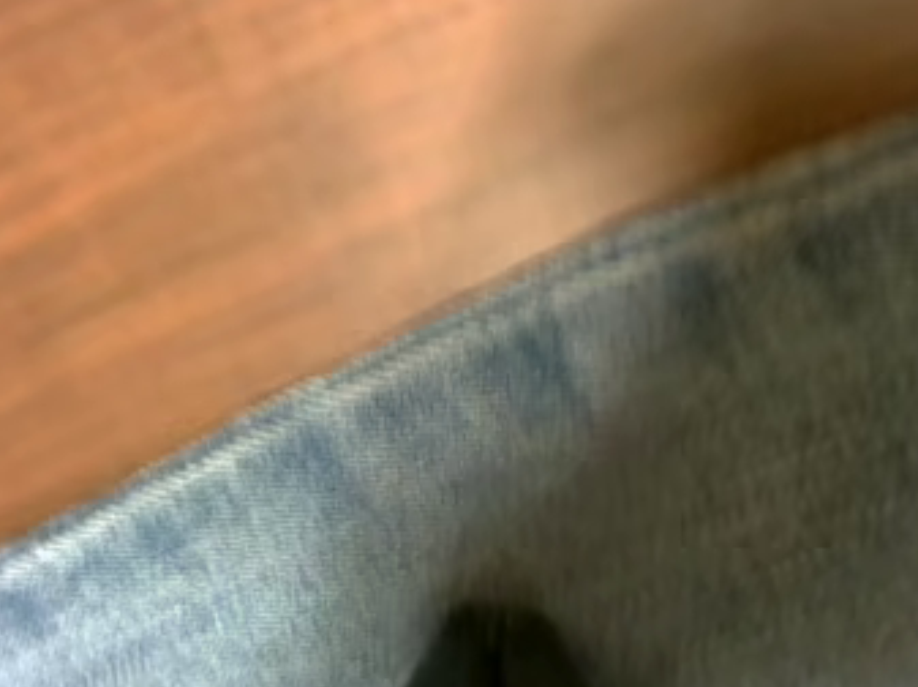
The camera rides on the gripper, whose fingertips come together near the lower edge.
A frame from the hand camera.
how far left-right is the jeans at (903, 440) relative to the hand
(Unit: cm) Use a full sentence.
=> To line the gripper up with the jeans at (903, 440), it needs to move 3.8cm to the right.
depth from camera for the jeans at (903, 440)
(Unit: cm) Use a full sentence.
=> Along the camera's viewing axis, the jeans at (903, 440) are 8.3cm out.
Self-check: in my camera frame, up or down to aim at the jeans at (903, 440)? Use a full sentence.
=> In my own camera frame, to point at the jeans at (903, 440) I have to go up.
